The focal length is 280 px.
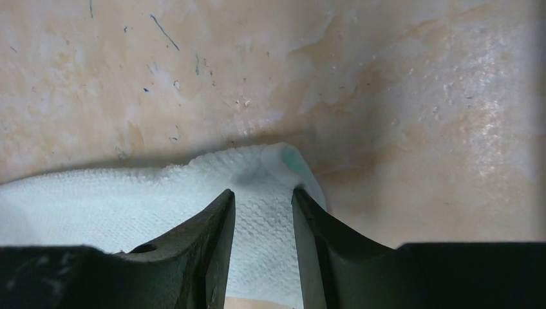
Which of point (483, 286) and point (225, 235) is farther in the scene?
point (225, 235)

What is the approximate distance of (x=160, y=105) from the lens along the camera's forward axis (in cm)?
17.1

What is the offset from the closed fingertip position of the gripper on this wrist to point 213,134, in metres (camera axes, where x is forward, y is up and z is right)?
(0.014, 0.033, -0.031)

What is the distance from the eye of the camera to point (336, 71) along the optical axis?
0.401 feet

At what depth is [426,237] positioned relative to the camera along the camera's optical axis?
0.438 ft

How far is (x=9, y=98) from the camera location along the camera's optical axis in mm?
238

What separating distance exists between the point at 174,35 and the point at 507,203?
0.578 feet

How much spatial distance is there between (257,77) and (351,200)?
7.8cm

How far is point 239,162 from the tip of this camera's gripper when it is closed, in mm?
23

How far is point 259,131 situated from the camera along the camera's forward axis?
0.15m

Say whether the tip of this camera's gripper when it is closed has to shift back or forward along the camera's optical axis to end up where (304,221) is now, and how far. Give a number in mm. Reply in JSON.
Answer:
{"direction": "back", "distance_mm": 46}

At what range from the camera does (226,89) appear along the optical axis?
0.485 feet

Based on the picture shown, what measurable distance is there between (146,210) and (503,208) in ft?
0.70

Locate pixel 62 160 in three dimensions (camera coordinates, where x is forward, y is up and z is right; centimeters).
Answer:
(24.0, -0.4, -18.4)

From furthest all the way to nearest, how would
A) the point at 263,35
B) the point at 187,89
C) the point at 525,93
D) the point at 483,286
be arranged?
1. the point at 187,89
2. the point at 263,35
3. the point at 525,93
4. the point at 483,286

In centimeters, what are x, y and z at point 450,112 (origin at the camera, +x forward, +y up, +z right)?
(11.0, 1.8, 7.1)

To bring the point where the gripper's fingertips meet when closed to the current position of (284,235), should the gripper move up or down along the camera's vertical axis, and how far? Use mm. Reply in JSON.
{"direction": "down", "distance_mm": 26}

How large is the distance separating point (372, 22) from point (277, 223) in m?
0.11

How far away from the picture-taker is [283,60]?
0.427 feet

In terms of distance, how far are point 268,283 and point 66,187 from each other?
19.4 cm

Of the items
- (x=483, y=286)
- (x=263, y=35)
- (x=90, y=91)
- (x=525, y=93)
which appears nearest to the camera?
(x=483, y=286)

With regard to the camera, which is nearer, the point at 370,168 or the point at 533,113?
the point at 533,113

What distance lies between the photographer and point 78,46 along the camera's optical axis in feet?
0.59

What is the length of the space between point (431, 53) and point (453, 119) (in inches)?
1.10

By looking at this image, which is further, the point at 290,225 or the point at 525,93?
the point at 290,225

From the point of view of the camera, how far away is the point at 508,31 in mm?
95

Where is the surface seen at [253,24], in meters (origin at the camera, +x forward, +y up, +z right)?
(0.130, 0.062, -0.009)
